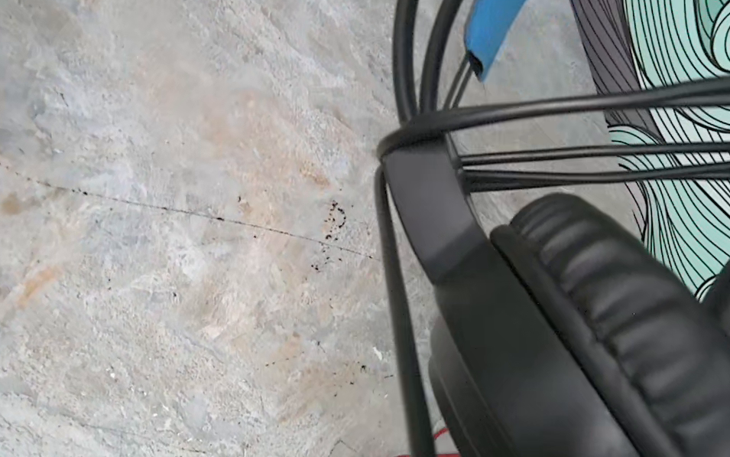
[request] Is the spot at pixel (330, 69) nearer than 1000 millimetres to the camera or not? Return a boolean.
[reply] true
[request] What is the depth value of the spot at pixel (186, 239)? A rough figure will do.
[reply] 383 millimetres
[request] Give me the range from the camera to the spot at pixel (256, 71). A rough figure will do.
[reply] 440 millimetres
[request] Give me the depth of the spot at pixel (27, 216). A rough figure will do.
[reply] 351 millimetres
